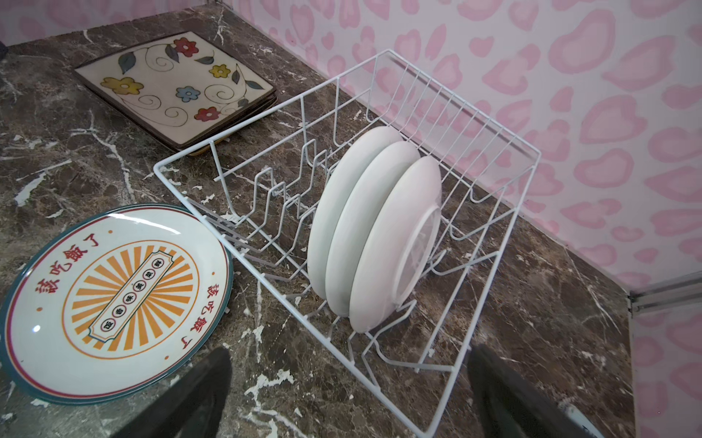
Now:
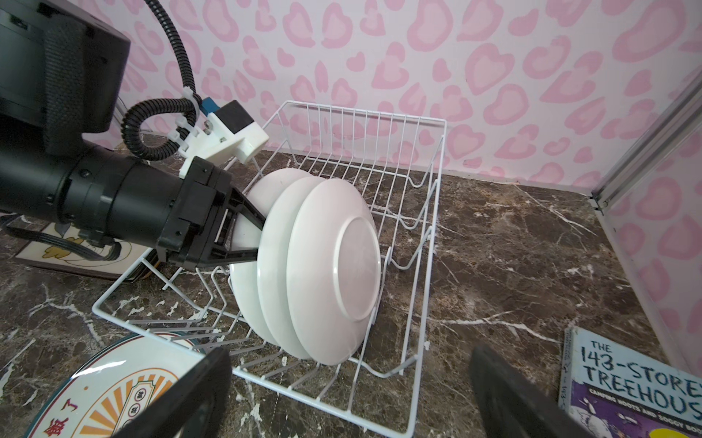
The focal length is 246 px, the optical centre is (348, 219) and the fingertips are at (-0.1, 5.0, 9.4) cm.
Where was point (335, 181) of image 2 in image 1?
[433, 162]
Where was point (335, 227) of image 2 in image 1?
[422, 208]
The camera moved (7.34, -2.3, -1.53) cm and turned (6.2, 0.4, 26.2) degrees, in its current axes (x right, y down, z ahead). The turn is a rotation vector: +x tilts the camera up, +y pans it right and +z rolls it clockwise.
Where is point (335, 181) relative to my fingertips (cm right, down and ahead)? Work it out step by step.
In image 1: (433, 162)
Lens distortion: small
Corrected for the turn = (433, 162) rotated by (-6.2, -0.4, -26.2) degrees = (402, 159)
Shift in x = 402 - 335 = 67 px
Pixels from centre = 402 - 348 = 54 px
Depth = (focal length · move right - pixels from centre · move ahead) / shift = (246 · 7.34 - 54 · (-1.53)) / 67 = (1805.64 - (-82.62)) / 67 = 1888.26 / 67 = 28.2 cm
Right of the camera ≈ -1.5 cm
Down from the camera ≈ -4.0 cm
Offset = (right, down, depth) - fingertips = (-1.5, -4.0, 28.2) - (-0.1, 5.0, 9.4) = (-1.4, -9.0, 18.8) cm
If I closed now, would that point be between the fingertips? no
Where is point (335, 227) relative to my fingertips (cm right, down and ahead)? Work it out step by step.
In image 1: (422, 208)
Lens distortion: small
Corrected for the turn = (422, 208) rotated by (-6.2, -0.4, -26.2) degrees = (413, 203)
Shift in x = 413 - 335 = 78 px
Pixels from centre = 413 - 348 = 65 px
Depth = (focal length · move right - pixels from centre · move ahead) / shift = (246 · 7.34 - 65 · (-1.53)) / 78 = (1805.64 - (-99.45)) / 78 = 1905.09 / 78 = 24.4 cm
Right of the camera = (x - centre x) · depth / focal length = (335 - 348) · 24.4 / 246 = -1.3 cm
Down from the camera = (y - centre y) · depth / focal length = (227 - 219) · 24.4 / 246 = 0.8 cm
Offset = (right, down, depth) - fingertips = (-1.3, 0.8, 24.4) - (-0.1, 5.0, 9.4) = (-1.2, -4.2, 15.0) cm
If I closed now, would that point be between the fingertips? no
